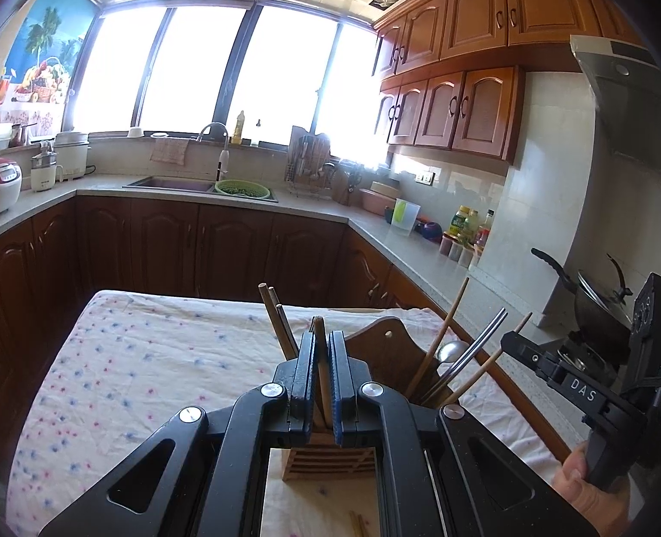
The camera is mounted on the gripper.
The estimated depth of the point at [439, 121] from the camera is 1052 mm.
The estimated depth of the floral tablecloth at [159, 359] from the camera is 306 mm.
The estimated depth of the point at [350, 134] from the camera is 1803 mm.
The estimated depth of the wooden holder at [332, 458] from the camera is 194 mm.
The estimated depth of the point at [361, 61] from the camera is 1574 mm.
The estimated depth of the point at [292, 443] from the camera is 68 mm.
